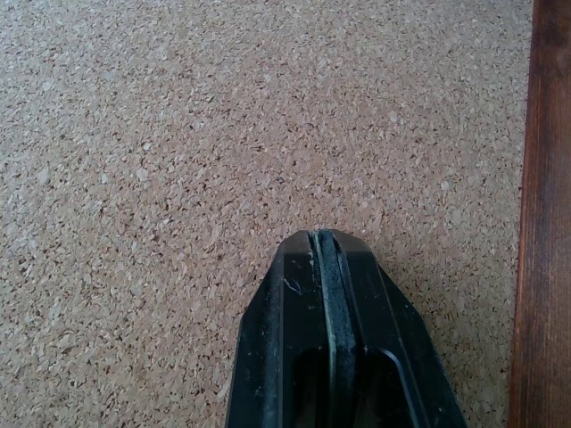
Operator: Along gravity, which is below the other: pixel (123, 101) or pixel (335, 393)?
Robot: It's pixel (123, 101).
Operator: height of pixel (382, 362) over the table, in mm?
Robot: Its height is 37mm.
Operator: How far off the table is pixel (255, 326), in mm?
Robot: Its height is 31mm.
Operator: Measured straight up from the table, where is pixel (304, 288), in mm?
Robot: It's 31mm up.
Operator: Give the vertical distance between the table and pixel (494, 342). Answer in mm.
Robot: Its height is 0mm.
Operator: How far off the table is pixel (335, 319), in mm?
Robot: Its height is 34mm.
